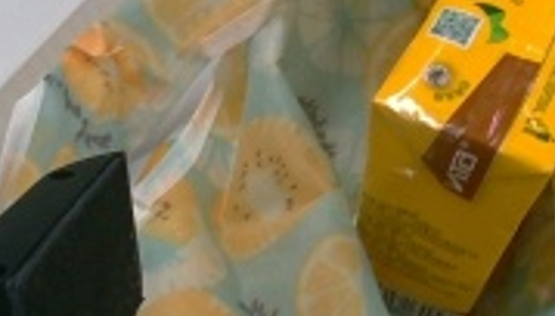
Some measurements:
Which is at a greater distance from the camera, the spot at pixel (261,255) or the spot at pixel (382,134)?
the spot at pixel (261,255)

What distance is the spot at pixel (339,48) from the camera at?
about 25.7 cm

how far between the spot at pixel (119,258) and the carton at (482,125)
about 7.8 cm

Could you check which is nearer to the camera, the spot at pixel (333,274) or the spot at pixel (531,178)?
the spot at pixel (531,178)

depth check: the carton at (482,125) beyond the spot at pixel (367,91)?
no

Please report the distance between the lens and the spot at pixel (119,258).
about 10.2 cm

